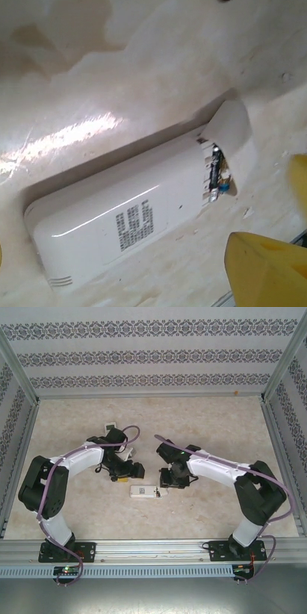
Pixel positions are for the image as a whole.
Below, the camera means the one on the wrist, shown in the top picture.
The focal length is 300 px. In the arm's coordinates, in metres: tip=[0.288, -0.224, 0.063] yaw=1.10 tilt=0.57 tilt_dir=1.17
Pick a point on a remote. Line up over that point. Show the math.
Remote: pixel (123, 217)
Spot straight below the gripper: (54, 176)
Error right in the image ~ 0.026 m
Error up in the image ~ -0.022 m
Image right, in the arm's axes = (cos(yaw), sin(yaw)) = (cos(1.10), sin(1.10)) = (0.454, 0.891)
Image up, in the arm's axes = (-sin(yaw), cos(yaw)) = (-0.891, 0.454)
Move = error right * image right + error up * image up = 0.026 * (0.454, 0.891) + (-0.022) * (-0.891, 0.454) = (0.031, 0.013) m
New position = tip + move = (0.288, -0.224) + (0.031, 0.013) = (0.319, -0.211) m
Distance to move = sqrt(0.031**2 + 0.013**2) = 0.034 m
Lined up before the move (within 0.02 m)? 0.034 >= 0.02, so no
